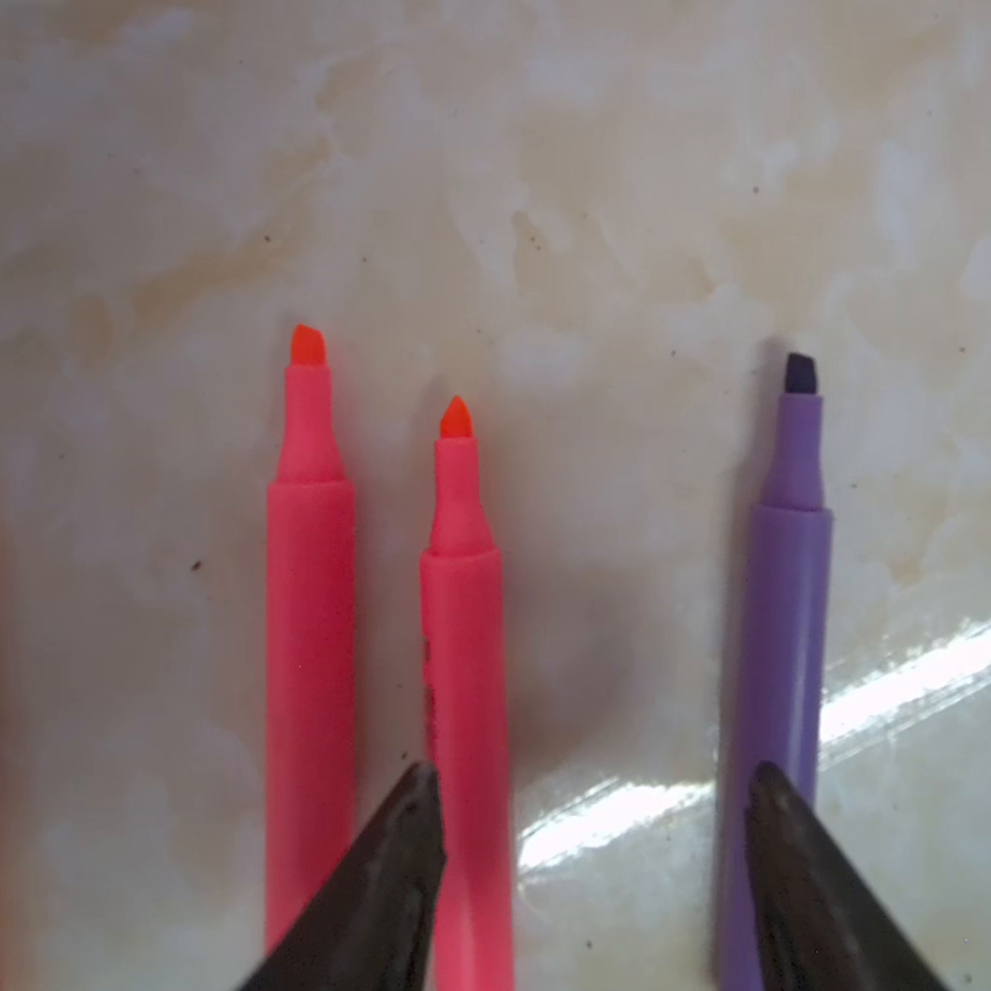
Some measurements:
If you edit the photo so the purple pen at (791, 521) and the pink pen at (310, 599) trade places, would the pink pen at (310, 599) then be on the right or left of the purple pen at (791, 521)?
Right
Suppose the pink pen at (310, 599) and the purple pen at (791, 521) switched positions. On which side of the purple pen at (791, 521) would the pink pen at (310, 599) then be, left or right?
Right
